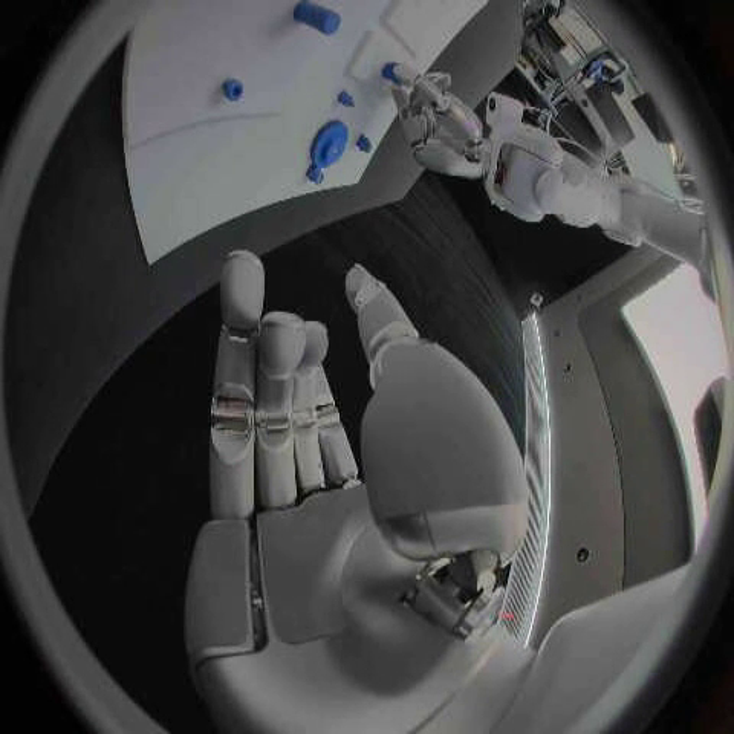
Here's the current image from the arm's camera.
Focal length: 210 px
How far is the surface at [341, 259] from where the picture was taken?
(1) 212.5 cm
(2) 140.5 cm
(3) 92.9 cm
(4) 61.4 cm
3
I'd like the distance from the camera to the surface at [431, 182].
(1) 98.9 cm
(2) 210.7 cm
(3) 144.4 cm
2
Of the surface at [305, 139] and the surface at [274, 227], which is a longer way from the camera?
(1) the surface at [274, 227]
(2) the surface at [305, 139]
1
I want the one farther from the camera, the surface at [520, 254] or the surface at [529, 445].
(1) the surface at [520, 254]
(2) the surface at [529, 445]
1
